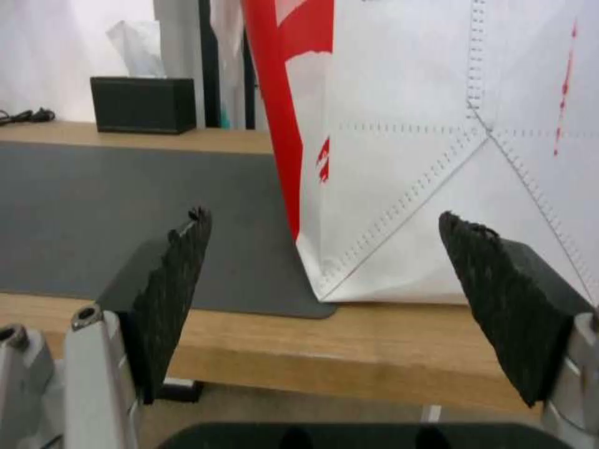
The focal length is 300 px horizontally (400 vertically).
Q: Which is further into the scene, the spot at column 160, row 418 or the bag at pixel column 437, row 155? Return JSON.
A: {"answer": "spot at column 160, row 418"}
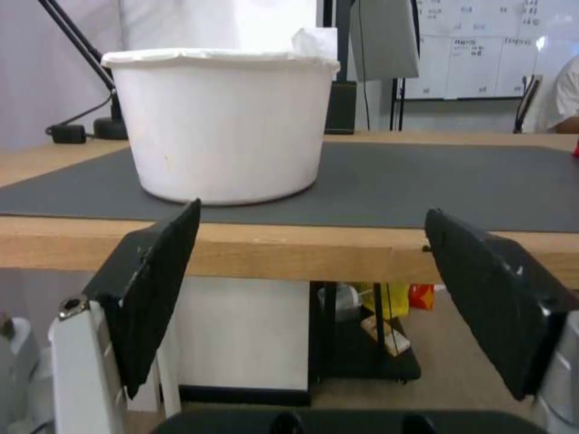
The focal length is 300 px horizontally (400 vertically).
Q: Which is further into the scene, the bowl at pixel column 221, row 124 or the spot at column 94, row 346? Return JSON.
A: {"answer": "bowl at pixel column 221, row 124"}
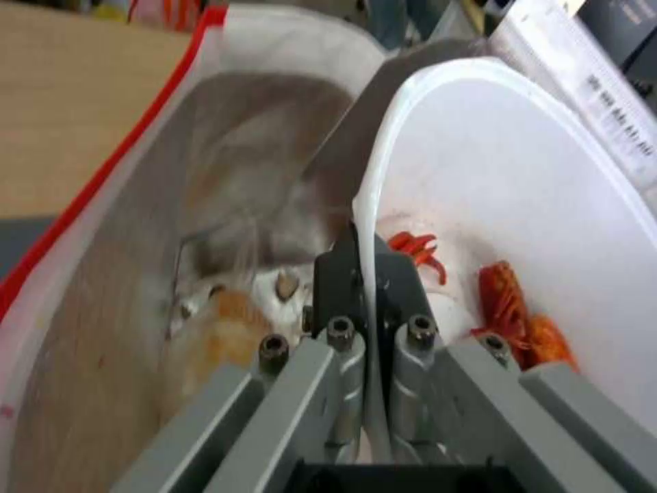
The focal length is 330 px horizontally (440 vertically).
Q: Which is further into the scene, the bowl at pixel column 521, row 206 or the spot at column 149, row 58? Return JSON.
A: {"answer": "spot at column 149, row 58"}
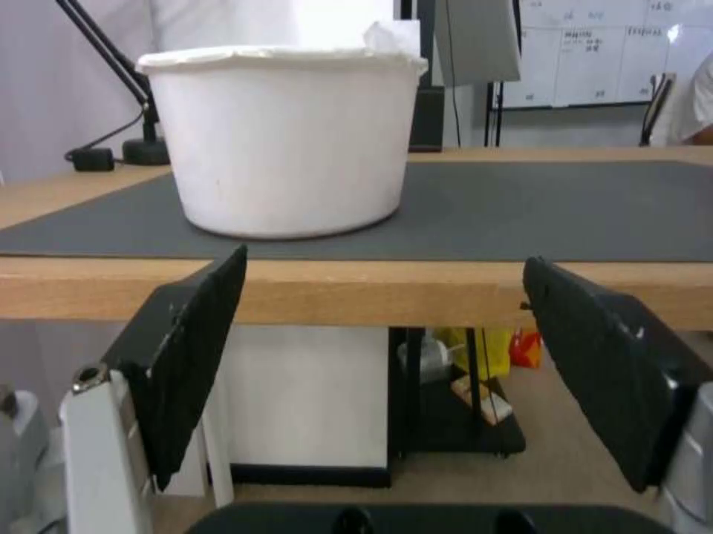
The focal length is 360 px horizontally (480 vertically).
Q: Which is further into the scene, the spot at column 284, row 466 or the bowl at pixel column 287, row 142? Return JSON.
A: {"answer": "spot at column 284, row 466"}
